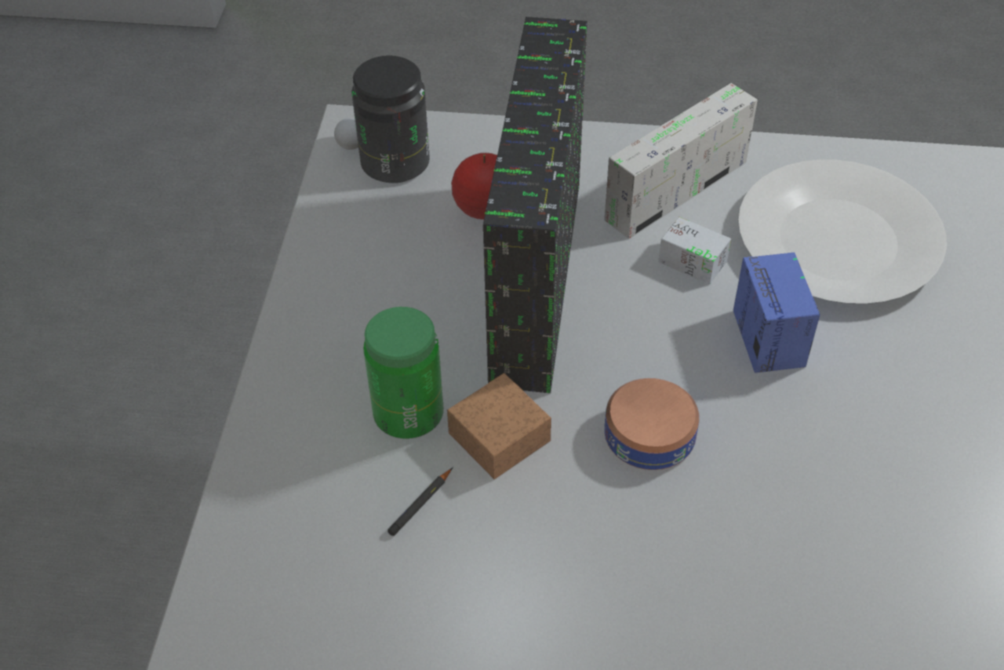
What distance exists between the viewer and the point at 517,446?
1.125 metres

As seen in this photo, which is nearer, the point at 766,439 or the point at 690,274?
the point at 766,439

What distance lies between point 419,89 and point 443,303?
0.762 feet

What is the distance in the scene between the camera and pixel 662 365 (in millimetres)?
1220

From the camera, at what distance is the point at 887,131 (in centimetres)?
242.8

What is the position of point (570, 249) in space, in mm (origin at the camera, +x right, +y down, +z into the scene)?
(72, -89, 1322)

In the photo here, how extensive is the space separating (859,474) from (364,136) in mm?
618

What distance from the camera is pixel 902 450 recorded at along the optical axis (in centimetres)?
115.1

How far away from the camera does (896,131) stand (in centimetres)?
242.7

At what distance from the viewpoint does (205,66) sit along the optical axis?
8.478 ft

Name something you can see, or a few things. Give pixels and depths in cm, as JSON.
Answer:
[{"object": "box", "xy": [534, 203], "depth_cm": 105.5}]

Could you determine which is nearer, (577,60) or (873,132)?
(577,60)

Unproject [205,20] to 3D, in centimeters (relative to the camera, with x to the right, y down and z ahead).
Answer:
(-62.4, -66.4, 265.1)

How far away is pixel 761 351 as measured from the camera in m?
1.187

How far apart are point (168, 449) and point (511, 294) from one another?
1027 mm

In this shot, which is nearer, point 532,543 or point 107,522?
point 532,543

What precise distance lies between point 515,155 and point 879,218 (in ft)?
1.527

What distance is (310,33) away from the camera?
2.654 m
